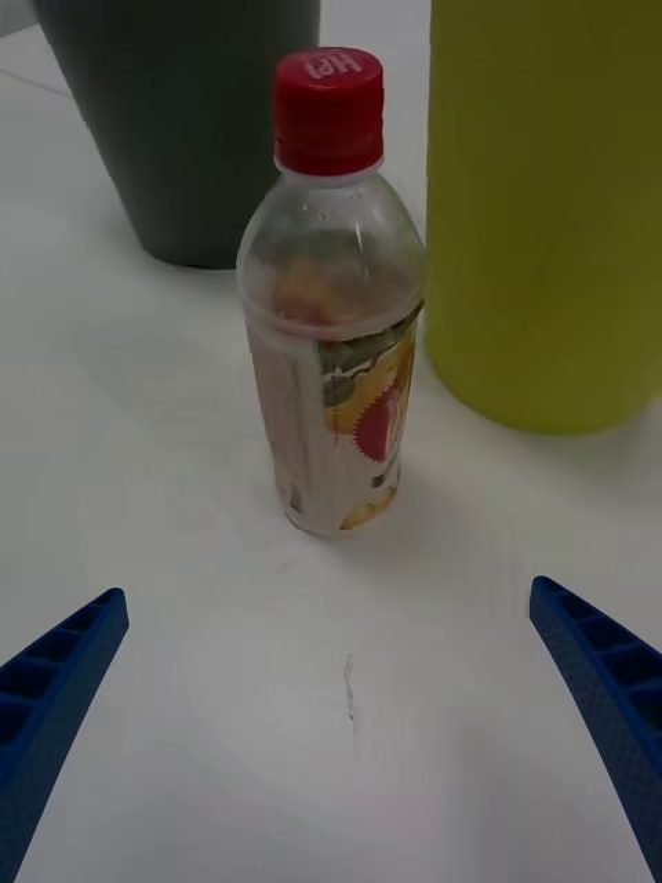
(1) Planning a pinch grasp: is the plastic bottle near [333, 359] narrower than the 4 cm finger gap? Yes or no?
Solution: No.
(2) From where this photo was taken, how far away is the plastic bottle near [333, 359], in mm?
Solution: The depth is 181 mm.
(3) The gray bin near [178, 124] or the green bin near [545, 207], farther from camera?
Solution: The gray bin sits farther back.
